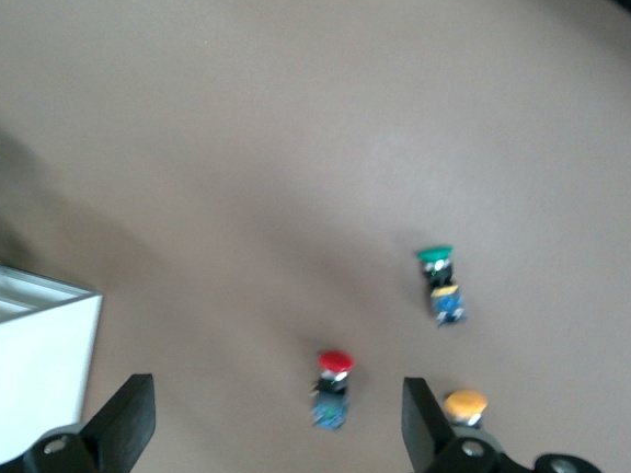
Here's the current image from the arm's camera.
estimated depth of the spot at pixel (x=67, y=424): 51.3 centimeters
camera depth of the spot at pixel (x=490, y=262): 45.2 centimeters
the spot at pixel (x=171, y=215) camera range: 50.4 centimeters
lens-to-spot at pixel (x=13, y=186) distance: 53.5 centimeters
sensor-to-spot at pixel (x=308, y=50) distance: 46.5 centimeters
